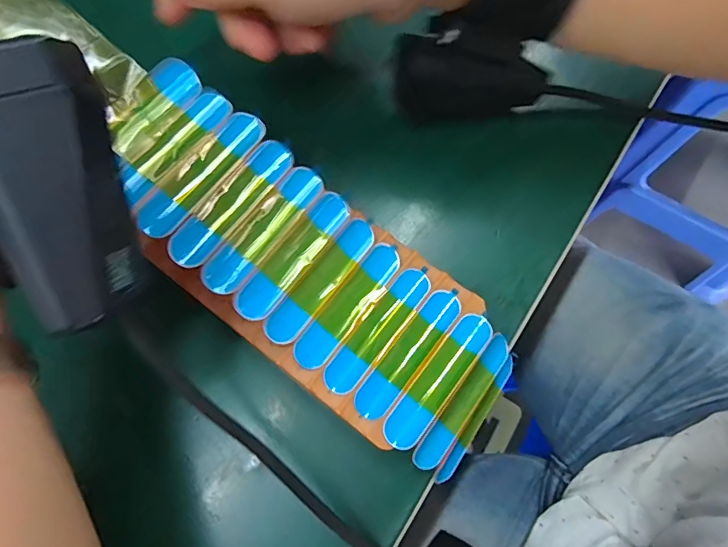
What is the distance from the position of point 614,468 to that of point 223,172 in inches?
12.23

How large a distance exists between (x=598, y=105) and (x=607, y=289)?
0.243 m

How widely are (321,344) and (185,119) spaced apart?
0.103 m

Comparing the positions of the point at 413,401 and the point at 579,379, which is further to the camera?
the point at 579,379

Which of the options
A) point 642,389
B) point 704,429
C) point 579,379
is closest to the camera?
point 704,429

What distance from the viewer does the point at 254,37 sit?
21.2 cm

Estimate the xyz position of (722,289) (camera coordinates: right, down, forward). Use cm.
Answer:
(75.0, 3.4, 101.6)

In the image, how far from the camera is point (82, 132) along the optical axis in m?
0.117

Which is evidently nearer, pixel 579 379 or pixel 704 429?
pixel 704 429

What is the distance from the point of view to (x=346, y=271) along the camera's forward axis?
7.89 inches

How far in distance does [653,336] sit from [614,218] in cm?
76.6

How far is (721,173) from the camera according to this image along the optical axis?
925mm

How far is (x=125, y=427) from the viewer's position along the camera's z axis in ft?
0.694

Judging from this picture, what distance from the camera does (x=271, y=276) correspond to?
0.188 meters

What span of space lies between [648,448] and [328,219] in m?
0.276

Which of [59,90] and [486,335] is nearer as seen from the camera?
[59,90]

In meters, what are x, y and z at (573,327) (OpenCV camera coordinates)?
(0.194, 0.050, 0.448)

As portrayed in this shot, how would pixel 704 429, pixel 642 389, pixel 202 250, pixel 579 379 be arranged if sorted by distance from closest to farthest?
pixel 202 250 < pixel 704 429 < pixel 642 389 < pixel 579 379

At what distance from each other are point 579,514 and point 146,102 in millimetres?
342

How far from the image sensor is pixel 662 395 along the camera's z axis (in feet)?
1.257

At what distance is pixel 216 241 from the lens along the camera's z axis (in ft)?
0.596

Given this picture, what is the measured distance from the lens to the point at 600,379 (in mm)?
416

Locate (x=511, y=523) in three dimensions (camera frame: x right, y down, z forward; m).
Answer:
(0.118, 0.201, 0.384)
